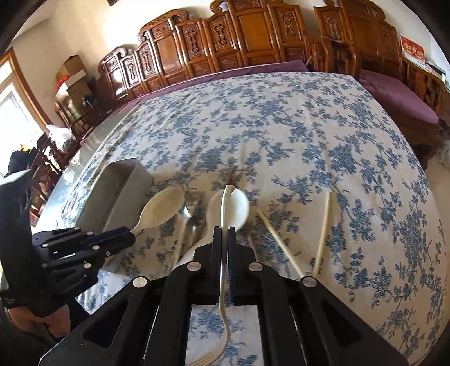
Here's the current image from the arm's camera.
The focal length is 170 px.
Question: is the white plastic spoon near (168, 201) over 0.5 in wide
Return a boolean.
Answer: True

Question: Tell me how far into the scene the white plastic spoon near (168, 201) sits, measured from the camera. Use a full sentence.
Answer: Relative to the camera, the white plastic spoon near (168, 201) sits at a depth of 7.6 in.

